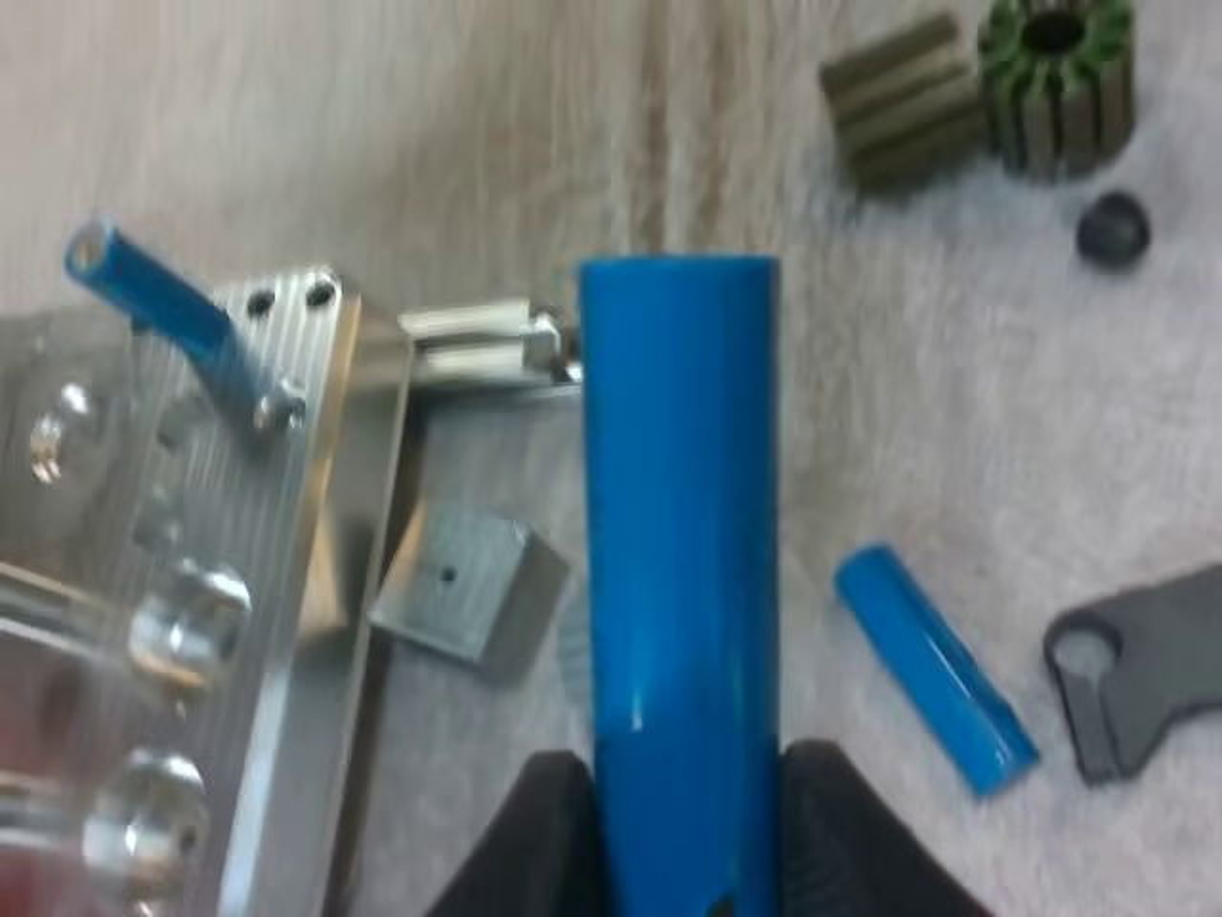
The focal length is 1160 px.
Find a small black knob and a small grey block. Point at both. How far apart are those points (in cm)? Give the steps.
Small black knob: pixel (1112, 230), depth ≈ 30.8 cm
Small grey block: pixel (468, 591), depth ≈ 32.5 cm
Offset in the image plane ≈ 19.7 cm
Depth offset = 32.5 - 30.8 = 1.7 cm
Straight-line distance = √(offset in the image plane² + depth offset²) = √(19.7² + 1.7²) = 19.8 cm
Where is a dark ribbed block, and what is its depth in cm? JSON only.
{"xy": [898, 98], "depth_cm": 33.2}
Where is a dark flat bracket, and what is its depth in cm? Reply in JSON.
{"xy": [1146, 660], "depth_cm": 26.8}
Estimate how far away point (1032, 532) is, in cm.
30.1
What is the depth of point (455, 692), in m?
0.35
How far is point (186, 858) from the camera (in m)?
0.30
